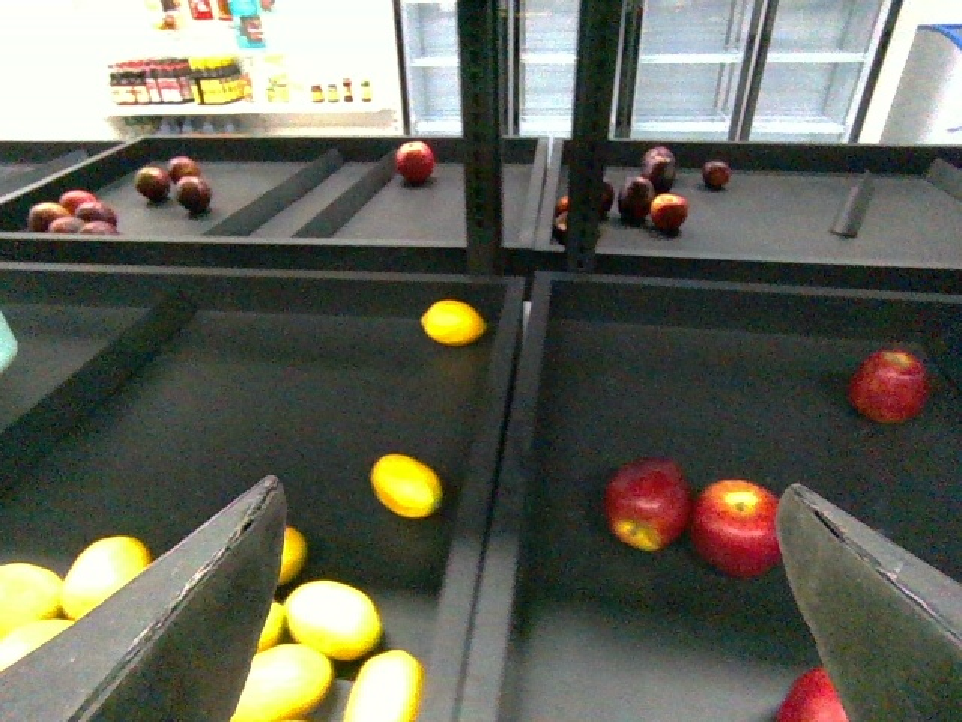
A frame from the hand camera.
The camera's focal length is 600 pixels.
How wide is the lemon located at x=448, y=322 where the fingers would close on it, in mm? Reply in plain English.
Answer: To grasp the lemon located at x=448, y=322, the gripper must open about 83 millimetres.
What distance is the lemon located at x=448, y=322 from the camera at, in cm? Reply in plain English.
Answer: The lemon located at x=448, y=322 has a depth from the camera of 88.5 centimetres.
